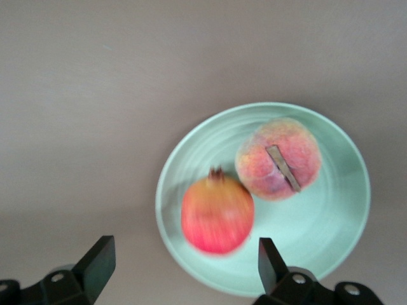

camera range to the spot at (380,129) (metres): 0.266
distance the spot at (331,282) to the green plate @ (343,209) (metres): 0.107
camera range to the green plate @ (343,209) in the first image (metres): 0.273
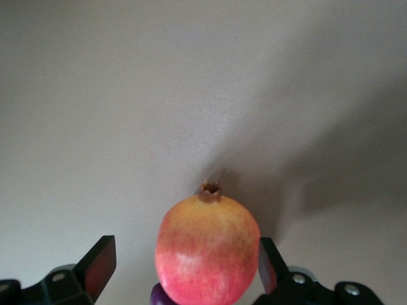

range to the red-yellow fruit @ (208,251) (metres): 0.146
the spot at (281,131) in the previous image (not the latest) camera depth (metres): 0.208
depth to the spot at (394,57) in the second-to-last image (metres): 0.248
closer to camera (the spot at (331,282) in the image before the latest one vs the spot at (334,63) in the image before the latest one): spot at (334,63) in the image before the latest one
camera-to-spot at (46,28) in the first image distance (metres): 0.254
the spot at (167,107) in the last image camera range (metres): 0.206
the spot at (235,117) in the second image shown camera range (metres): 0.189
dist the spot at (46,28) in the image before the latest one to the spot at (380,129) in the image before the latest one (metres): 0.372
